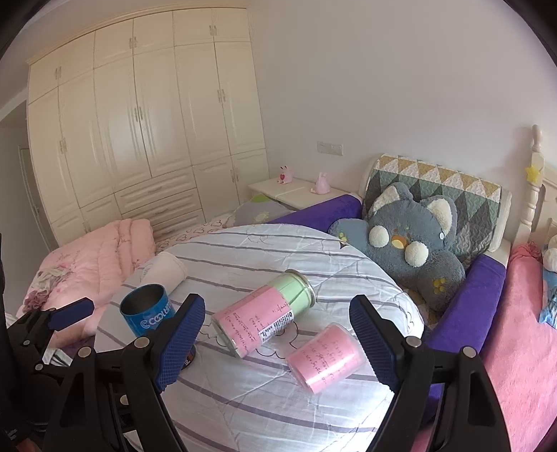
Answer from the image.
What depth does the camera see the point at 190,83 at? Write numbers in words.
Answer:
One hundred sixty-four centimetres
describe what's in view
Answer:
A black two-finger gripper is over a pale striped surface with several small objects on it, in a bedroom with tall cream wardrobes and a big plush toy.
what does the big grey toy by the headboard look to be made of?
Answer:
It looks like soft plush fabric.
Report the depth value at the spot at pixel 325,358. Write numbers in words.
Answer:
Nineteen centimetres
Of the spot at pixel 162,272 and the point at 297,127, which sits deeper in the scene?
Answer:
The point at 297,127
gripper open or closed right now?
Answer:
The gripper is open, with its two black fingers spread apart.
